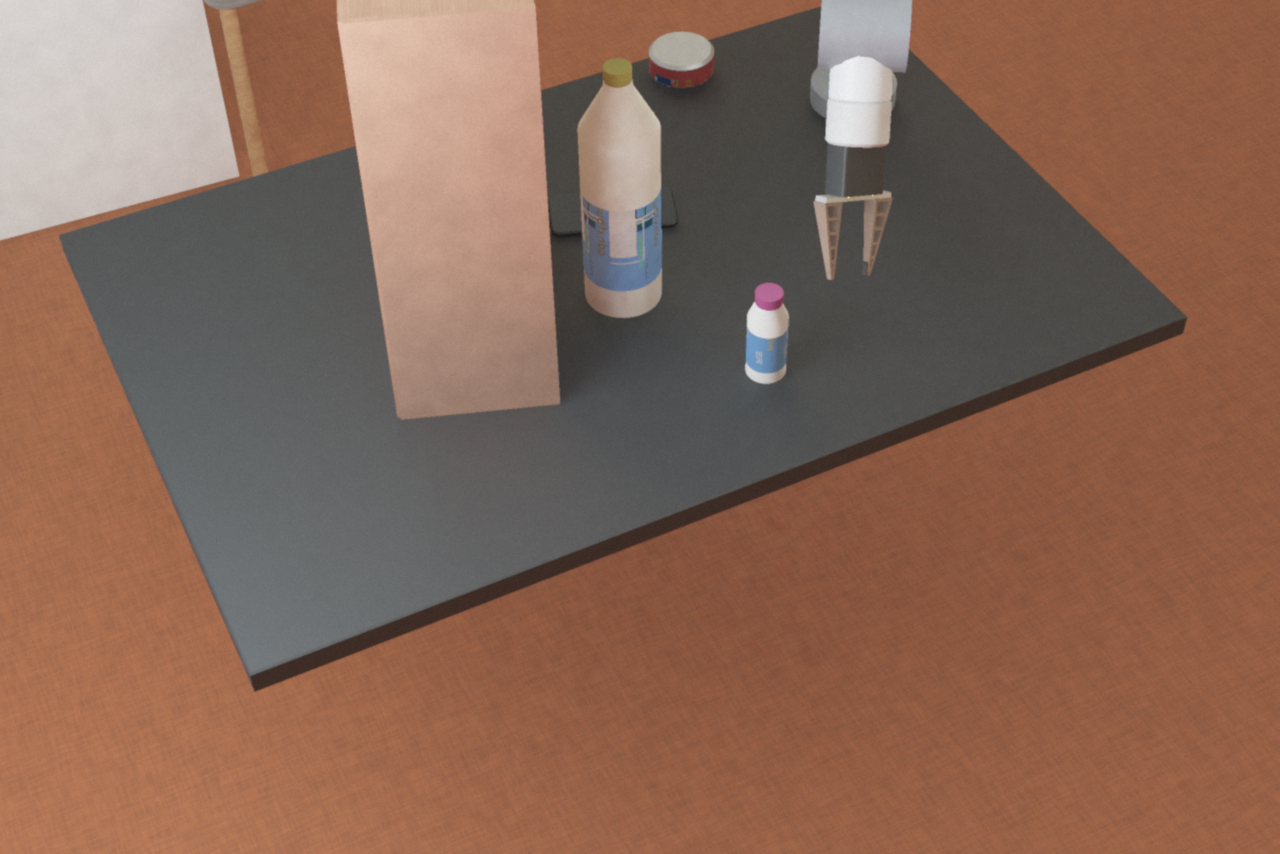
Measured from the camera, the closer of the bottle at (767,335) and the can at (681,60) is the bottle.
The spot at (447,398) appears at a camera distance of 2.0 metres.
The spot at (1034,251) sits 2.2 metres from the camera.
